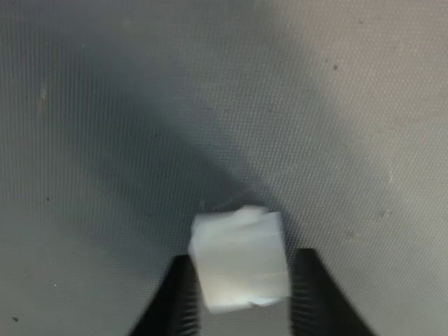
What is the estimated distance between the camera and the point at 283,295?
120 mm

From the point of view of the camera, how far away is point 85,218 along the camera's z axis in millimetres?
123

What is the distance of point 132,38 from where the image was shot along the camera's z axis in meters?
0.099

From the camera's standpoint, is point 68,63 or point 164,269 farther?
point 164,269

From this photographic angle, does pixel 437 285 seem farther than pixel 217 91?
Yes

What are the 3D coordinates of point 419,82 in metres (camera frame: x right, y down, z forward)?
(0.046, -0.020, 0.102)

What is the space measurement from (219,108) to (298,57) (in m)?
0.023

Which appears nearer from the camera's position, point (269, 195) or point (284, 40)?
point (284, 40)

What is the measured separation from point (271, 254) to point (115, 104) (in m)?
0.056

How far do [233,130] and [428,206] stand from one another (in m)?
0.059

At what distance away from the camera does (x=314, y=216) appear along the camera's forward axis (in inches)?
4.77

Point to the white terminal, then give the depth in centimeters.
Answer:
[240,266], 11.6 centimeters

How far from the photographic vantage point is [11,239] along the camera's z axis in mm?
127

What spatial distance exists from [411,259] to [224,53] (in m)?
0.083

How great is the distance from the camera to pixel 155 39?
0.098 metres

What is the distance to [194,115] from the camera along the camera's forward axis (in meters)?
0.107

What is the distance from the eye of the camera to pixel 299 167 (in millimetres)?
114

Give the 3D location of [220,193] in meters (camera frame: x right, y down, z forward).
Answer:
(-0.001, 0.007, 0.118)
